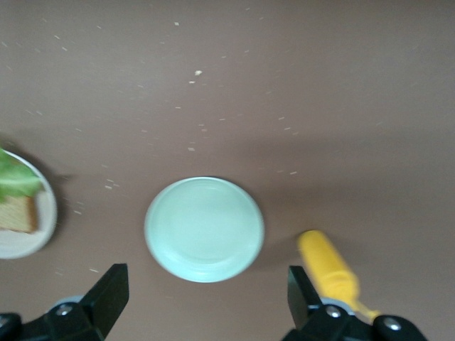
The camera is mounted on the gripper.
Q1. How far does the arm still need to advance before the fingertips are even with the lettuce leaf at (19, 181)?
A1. 11.5 inches from the fingertips.

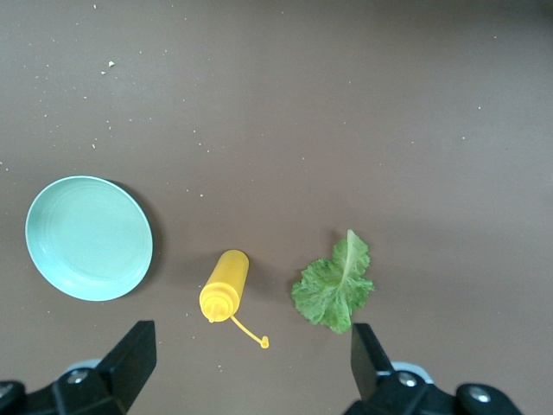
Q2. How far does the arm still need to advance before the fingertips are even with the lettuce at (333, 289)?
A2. 13.1 inches from the fingertips.

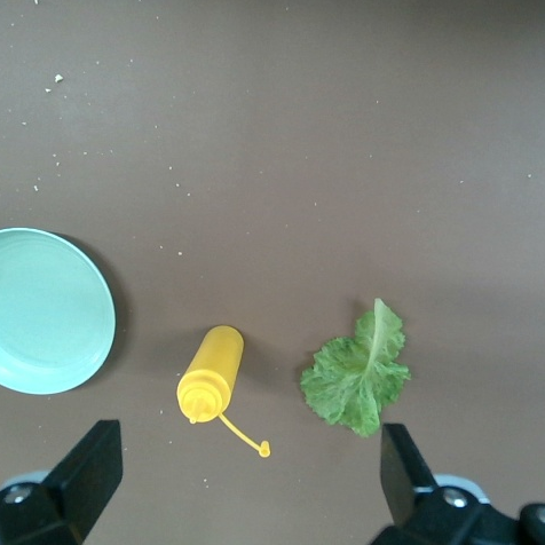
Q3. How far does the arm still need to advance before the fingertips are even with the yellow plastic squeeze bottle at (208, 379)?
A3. 8.5 inches from the fingertips.

